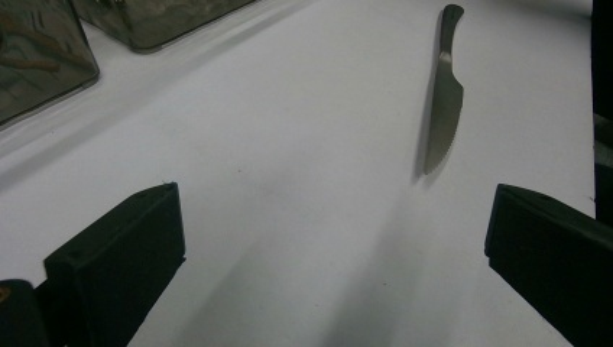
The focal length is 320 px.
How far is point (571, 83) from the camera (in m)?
0.253
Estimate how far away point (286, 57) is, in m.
0.213
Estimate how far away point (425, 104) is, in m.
0.205
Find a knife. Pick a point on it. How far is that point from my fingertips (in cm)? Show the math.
Where the fingertips would meet: at (333, 194), depth ≈ 11.4 cm
Knife: at (447, 96), depth ≈ 20.7 cm
Forward = object depth − fingertip depth = 20.7 − 11.4 = 9.3 cm
Right of the fingertips ≈ 8.3 cm
Down from the fingertips ≈ -5.9 cm
Distance = √(forward² + right² + down²) = √(9.3² + 8.3² + (-5.9)²) = 13.8 cm
